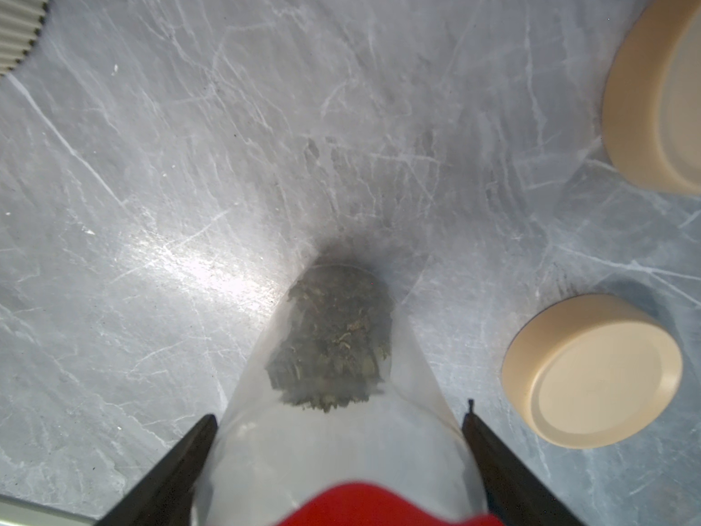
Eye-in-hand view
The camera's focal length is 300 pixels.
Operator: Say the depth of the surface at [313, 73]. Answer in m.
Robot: 0.123
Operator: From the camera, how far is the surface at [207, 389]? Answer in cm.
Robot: 17.8
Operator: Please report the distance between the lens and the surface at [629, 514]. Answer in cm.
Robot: 24.0
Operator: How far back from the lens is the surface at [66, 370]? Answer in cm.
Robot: 16.8
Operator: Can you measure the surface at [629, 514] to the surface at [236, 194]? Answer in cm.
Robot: 34.9
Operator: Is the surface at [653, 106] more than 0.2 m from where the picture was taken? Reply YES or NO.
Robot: NO
